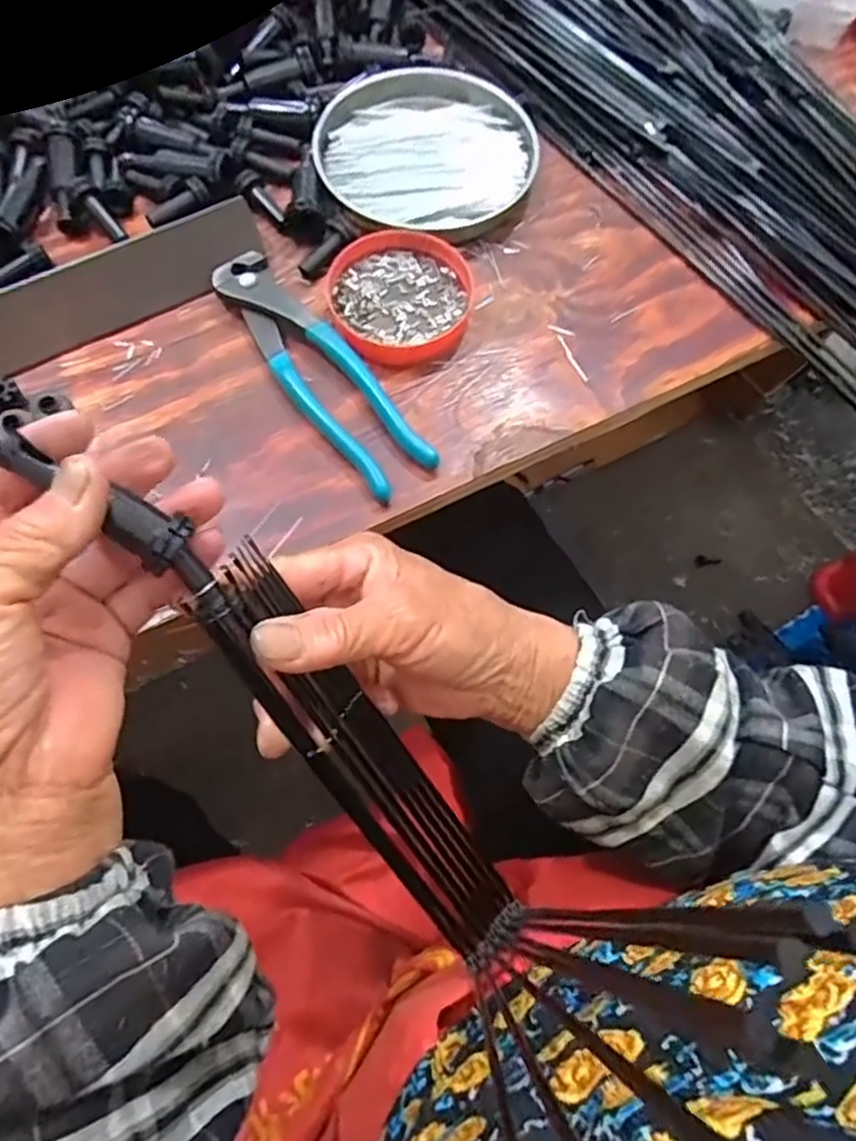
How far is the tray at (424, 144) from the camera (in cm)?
42.9
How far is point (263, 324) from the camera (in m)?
0.362
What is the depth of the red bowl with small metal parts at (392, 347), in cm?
38.6
